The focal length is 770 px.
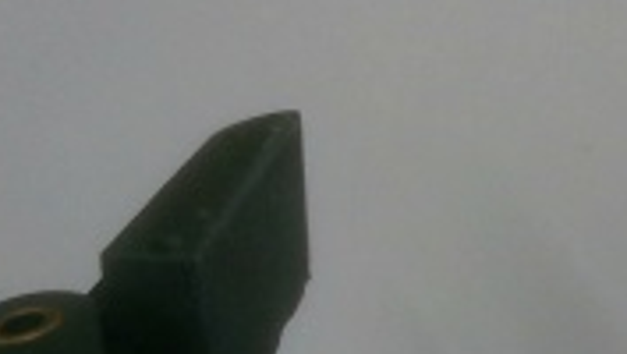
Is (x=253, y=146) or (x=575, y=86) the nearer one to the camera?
(x=253, y=146)

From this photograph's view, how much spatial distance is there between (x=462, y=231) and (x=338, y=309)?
4.0 centimetres

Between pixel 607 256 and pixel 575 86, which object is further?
pixel 575 86

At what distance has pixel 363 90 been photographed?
25.2cm

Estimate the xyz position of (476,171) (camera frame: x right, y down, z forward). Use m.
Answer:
(0.049, -0.001, 0.226)

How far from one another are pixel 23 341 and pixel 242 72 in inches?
7.86

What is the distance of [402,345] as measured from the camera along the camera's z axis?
0.202 meters

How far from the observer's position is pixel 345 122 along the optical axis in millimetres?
245

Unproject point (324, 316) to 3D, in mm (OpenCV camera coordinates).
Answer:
(4, 36, 210)

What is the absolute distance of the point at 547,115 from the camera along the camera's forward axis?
232 mm

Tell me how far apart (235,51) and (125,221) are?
0.069 metres

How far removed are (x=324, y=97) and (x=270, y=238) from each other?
164mm

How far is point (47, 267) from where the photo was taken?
0.236 m

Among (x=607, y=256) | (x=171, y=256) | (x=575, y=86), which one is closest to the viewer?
(x=171, y=256)

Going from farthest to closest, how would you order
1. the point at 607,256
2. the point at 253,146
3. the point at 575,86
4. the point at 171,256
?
the point at 575,86, the point at 607,256, the point at 253,146, the point at 171,256

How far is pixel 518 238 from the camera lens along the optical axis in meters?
0.212

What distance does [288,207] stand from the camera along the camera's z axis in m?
0.098

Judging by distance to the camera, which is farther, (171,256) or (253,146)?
(253,146)

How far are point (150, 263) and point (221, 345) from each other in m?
0.011

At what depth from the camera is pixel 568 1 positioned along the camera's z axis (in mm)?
258

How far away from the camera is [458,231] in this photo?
21.6 centimetres

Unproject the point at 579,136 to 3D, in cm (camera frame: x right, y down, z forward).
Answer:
(8.1, -1.2, 22.6)

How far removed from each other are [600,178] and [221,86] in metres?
0.126
